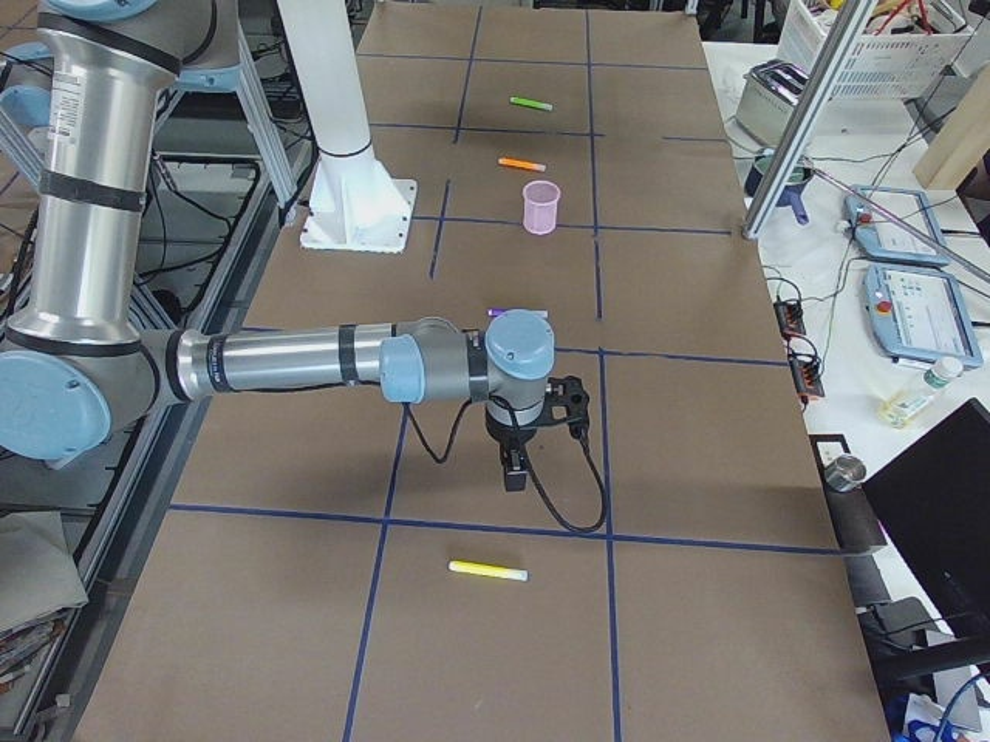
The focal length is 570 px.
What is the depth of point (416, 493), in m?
1.056
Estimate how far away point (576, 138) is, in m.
1.696
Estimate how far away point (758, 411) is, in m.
1.156
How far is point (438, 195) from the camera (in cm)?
153.5
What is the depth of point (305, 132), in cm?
130.0
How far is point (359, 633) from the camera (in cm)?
91.9
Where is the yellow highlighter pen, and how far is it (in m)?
(464, 568), 0.971 m
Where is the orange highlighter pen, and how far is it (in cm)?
(505, 161), 161.4 cm
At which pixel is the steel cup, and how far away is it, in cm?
(846, 472), 109.5 cm
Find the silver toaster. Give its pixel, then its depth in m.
(771, 90), 1.772 m
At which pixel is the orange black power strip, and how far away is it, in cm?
(806, 370), 129.1 cm
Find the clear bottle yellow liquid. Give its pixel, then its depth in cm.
(901, 408), 121.0 cm
